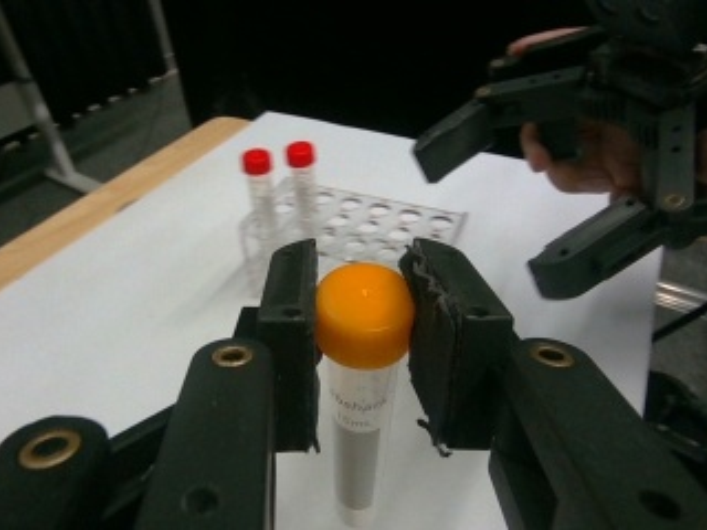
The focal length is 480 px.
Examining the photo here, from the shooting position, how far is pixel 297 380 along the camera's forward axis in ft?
0.250

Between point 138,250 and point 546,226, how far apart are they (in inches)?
15.45

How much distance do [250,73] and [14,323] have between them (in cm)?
117.0

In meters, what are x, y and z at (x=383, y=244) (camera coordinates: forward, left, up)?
(0.343, -0.020, 0.015)

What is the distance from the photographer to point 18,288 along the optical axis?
414 millimetres

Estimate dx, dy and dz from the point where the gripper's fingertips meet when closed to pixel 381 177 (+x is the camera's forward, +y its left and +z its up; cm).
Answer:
(42.8, -2.9, 10.5)

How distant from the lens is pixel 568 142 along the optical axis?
0.237m

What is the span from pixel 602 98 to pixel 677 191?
0.206ft

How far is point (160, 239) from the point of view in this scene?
0.466 meters

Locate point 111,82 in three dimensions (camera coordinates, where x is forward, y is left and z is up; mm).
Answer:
(2250, 1183, 891)

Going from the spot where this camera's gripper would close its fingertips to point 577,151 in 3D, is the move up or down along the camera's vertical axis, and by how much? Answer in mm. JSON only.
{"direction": "up", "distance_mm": 62}

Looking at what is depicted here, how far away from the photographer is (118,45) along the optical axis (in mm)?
2221

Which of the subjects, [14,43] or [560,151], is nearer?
[560,151]

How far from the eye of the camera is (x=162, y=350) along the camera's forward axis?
35.9 cm

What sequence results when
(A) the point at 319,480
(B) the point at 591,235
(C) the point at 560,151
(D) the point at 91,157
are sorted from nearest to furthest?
(B) the point at 591,235, (C) the point at 560,151, (A) the point at 319,480, (D) the point at 91,157

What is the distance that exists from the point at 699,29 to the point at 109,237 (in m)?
0.475

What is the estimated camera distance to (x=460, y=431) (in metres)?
0.077

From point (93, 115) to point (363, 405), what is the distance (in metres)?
2.574

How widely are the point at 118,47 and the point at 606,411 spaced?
268.5 centimetres

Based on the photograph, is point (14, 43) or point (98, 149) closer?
point (14, 43)

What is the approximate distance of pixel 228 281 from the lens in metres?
0.417

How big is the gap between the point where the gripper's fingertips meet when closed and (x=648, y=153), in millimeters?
137

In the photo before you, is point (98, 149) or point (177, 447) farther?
point (98, 149)

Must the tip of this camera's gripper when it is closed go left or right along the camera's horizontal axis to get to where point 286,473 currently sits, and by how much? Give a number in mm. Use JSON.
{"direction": "left", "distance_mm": 42}

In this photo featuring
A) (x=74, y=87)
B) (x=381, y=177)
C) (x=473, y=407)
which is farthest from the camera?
(x=74, y=87)

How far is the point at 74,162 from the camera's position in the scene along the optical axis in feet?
6.109

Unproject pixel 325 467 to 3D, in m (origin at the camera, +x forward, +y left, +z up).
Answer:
(0.289, 0.017, -0.122)
